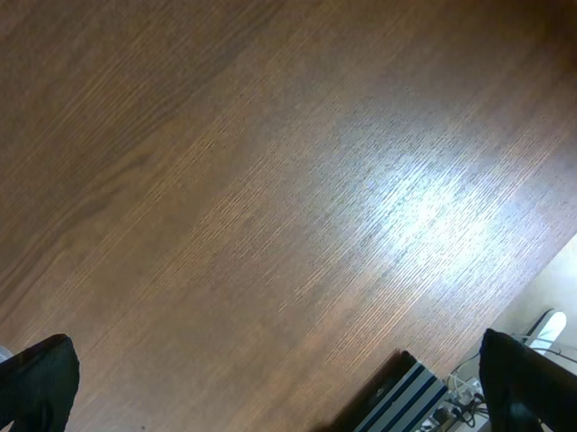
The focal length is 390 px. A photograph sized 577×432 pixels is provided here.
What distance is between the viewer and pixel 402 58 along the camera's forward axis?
0.357 m

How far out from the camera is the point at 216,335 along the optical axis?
14.21 inches

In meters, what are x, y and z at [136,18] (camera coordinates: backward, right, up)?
(-0.297, -0.120, 0.156)

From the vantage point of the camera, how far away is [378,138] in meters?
0.365

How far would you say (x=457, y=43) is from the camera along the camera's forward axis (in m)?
0.368

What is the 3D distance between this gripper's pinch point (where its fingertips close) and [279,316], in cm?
28.5

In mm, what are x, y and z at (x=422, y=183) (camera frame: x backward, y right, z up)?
(-385, 129, 32)

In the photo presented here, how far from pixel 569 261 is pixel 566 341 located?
0.314 meters

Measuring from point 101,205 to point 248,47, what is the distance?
0.180m

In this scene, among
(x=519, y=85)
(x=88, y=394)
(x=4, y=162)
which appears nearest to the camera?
(x=4, y=162)

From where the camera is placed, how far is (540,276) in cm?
142.0

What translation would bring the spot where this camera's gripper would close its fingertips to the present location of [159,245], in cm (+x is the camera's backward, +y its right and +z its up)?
(-23.9, -10.6, 0.9)

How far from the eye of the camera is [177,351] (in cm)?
35.4

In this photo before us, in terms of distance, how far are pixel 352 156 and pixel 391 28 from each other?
11.7 centimetres

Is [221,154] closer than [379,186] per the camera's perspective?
Yes

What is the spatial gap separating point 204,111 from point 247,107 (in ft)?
0.117

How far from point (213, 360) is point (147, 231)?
5.46 inches

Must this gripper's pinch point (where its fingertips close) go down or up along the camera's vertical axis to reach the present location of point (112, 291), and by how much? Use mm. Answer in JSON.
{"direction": "down", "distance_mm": 31}

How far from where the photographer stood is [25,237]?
12.01 inches

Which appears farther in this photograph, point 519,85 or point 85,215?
point 519,85

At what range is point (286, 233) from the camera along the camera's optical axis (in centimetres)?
36.0

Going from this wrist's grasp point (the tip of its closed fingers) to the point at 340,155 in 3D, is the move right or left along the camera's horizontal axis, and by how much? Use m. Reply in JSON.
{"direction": "right", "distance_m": 0.054}

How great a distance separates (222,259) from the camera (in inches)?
13.77

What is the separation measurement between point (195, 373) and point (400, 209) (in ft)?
0.824

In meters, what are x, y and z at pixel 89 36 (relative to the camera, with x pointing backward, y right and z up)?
(-0.291, -0.155, 0.140)

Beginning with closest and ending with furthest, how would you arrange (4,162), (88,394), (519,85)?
1. (4,162)
2. (88,394)
3. (519,85)

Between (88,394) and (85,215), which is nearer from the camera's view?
(85,215)
